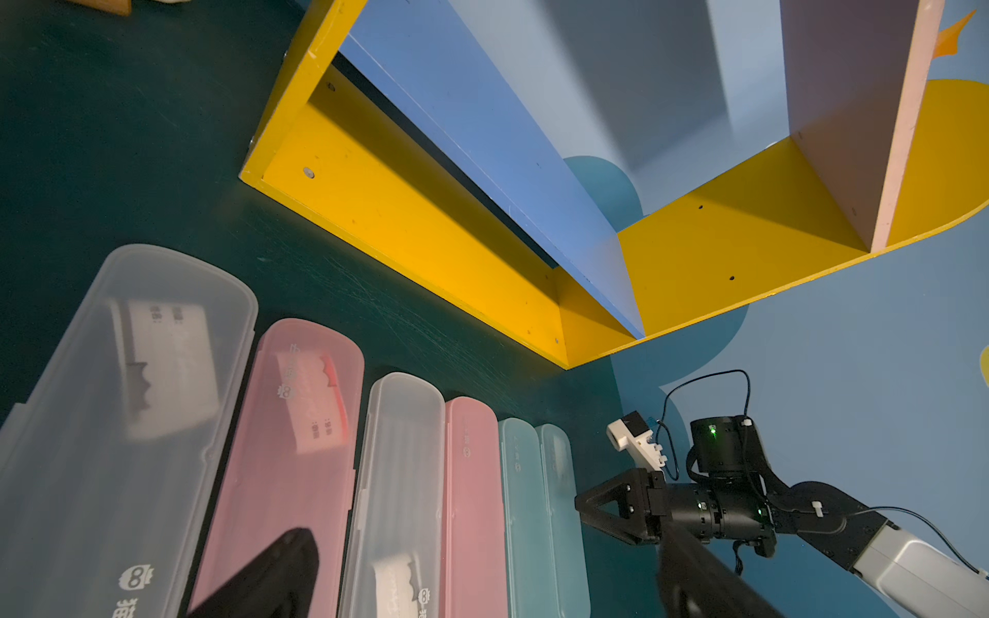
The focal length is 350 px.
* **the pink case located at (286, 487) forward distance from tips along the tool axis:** 9.1 cm.
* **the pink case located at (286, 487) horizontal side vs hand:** Left.
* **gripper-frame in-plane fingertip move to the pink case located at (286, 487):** Left 12.6 cm, down 8.8 cm.
